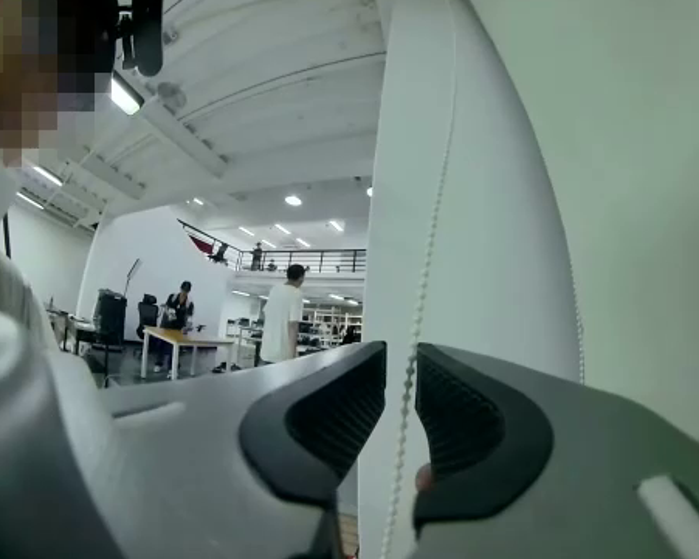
Distance of the point at (334, 107) from the lens in millimeters? Digits only.
1304
Given the point at (454, 144) and the point at (510, 254), return the one closer to the camera.
point at (510, 254)
distance from camera to the point at (391, 294) in millimeters? Digits only.
234
Camera-to-point at (344, 287) range in millimeters? Digits only.
4851
Length of the straight line joining the point at (334, 107) and the point at (344, 287) in millimeters? Digits only.
3766
What's the depth of the point at (461, 144) in this frame in millimeters? Digits only.
234
